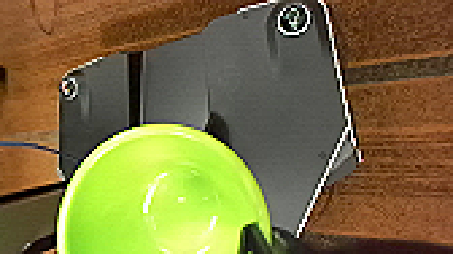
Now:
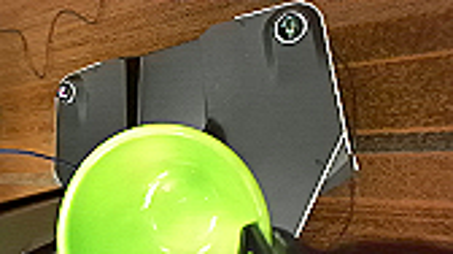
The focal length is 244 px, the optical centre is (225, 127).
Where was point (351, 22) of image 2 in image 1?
out of view
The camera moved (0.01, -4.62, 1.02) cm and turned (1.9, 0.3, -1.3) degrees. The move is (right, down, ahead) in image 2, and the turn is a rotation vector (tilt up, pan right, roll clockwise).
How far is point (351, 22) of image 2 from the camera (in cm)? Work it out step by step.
Same point in image 1: out of view, so can't triangulate
Estimated depth ≈ 51.2 cm
